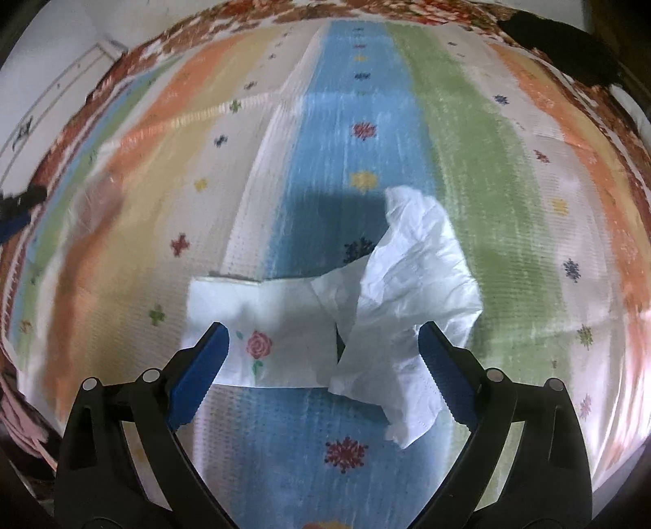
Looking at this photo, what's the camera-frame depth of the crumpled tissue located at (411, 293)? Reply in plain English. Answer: The crumpled tissue located at (411, 293) is at a depth of 5 inches.
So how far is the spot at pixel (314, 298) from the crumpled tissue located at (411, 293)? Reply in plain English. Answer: The real-world distance between the spot at pixel (314, 298) and the crumpled tissue located at (411, 293) is approximately 2 inches.
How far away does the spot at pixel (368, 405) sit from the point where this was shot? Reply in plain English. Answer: From the lens, the spot at pixel (368, 405) is about 5 inches away.
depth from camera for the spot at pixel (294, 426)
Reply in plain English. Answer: The camera is separated from the spot at pixel (294, 426) by 4 inches.
